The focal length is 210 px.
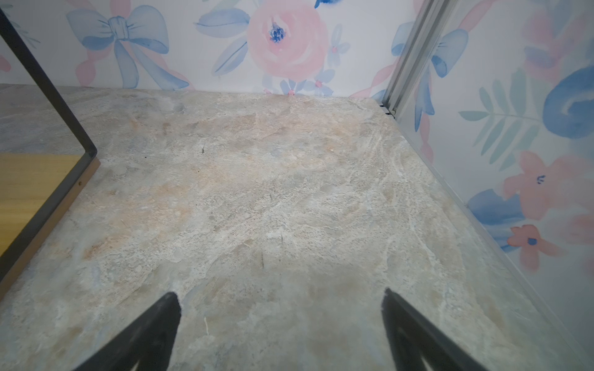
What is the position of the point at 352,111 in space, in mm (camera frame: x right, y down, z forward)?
(130, -124, 378)

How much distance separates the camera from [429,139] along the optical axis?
14.79 inches

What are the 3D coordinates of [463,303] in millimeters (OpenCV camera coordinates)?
(156, 94, 177)

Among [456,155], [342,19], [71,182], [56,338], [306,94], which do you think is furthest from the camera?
[306,94]

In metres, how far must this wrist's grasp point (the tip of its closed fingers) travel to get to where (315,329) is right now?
0.085

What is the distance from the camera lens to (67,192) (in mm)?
200

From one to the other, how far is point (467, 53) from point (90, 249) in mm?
514

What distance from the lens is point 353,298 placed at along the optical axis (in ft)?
0.566

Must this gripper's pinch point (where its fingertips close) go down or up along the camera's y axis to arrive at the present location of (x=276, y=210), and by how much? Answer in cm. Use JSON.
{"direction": "up", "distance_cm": 2.5}

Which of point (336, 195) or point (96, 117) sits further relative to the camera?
point (96, 117)

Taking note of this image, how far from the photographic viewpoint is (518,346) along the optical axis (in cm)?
16.1

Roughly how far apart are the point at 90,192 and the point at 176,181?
82mm

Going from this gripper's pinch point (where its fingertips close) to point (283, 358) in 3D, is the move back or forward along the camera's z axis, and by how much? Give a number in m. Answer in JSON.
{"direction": "forward", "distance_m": 0.050}

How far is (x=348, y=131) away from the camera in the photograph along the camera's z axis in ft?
1.093

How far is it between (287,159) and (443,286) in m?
0.202

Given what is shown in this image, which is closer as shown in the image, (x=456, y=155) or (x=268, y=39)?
(x=456, y=155)

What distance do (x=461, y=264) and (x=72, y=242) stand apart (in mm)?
357

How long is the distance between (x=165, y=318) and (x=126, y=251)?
132mm

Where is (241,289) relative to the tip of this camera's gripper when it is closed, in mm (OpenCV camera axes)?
(-31, 30, 76)

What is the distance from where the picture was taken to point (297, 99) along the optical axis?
0.390 meters

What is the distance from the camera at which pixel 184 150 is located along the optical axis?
271 millimetres

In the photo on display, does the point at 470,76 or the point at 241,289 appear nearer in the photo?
the point at 241,289

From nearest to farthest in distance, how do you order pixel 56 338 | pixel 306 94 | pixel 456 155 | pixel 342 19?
pixel 56 338
pixel 456 155
pixel 342 19
pixel 306 94

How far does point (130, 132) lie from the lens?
11.27 inches

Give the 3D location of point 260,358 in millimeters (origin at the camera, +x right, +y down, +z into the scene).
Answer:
(-14, 111, 143)

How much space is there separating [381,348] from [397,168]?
0.207 meters

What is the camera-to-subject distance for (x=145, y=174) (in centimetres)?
24.0
